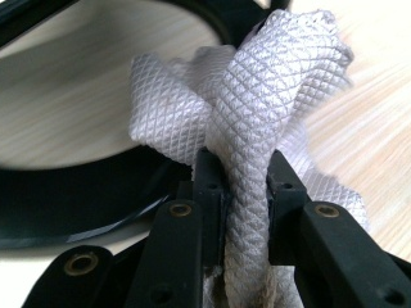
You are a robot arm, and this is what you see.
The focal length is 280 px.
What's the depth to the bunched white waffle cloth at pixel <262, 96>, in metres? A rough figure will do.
0.08 m.
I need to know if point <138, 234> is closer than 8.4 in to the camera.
Yes.
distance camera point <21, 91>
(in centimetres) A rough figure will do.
18 cm.
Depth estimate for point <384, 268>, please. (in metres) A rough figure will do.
0.05 m.
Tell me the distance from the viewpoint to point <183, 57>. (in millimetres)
200 mm.
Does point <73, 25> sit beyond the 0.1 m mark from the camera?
Yes.
